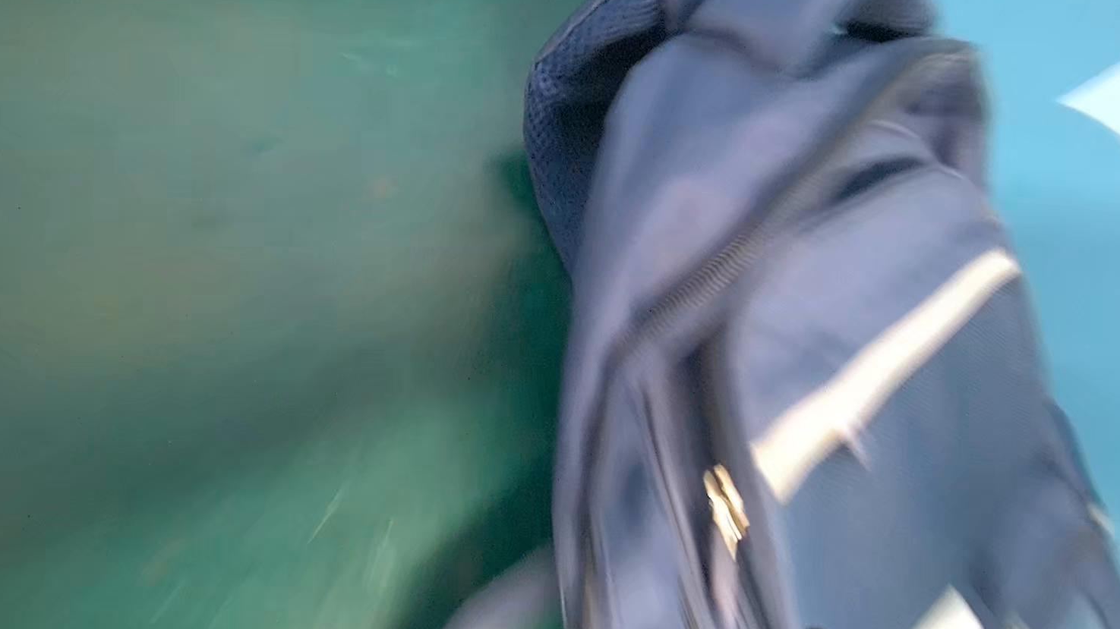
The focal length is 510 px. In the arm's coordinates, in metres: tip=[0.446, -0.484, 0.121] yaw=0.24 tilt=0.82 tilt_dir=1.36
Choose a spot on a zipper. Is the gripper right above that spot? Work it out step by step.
Zipper: pixel (709, 280)
Going straight down, the gripper lands at: (456, 549)
Offset right in the picture ≈ 0.048 m
Offset up in the picture ≈ 0.074 m
Picture right, in the arm's axes = (cos(yaw), sin(yaw)) = (cos(0.24), sin(0.24)) = (0.971, 0.238)
Picture up, in the arm's axes = (-sin(yaw), cos(yaw)) = (-0.238, 0.971)
Move = offset right · picture right + offset up · picture up = 0.048 · (0.971, 0.238) + 0.074 · (-0.238, 0.971) = (0.029, 0.083) m
Target = tip + move = (0.446, -0.484) + (0.029, 0.083) = (0.475, -0.401) m
Distance to move = √(0.029² + 0.083²) = 0.088 m
Lined up (within 0.02 m)? 0.088 ≥ 0.02, so no
